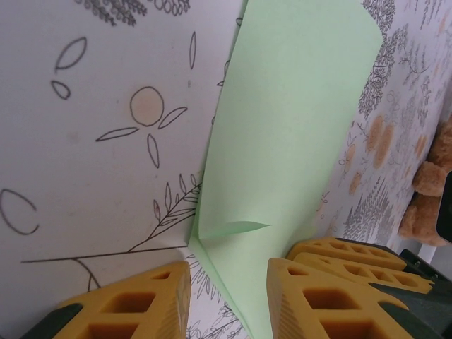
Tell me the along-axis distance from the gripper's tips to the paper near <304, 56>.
~4.5 cm
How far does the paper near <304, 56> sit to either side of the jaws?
Right by 2.9 cm
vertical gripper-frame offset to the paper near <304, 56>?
Up by 6.5 cm
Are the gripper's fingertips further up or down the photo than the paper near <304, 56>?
Down
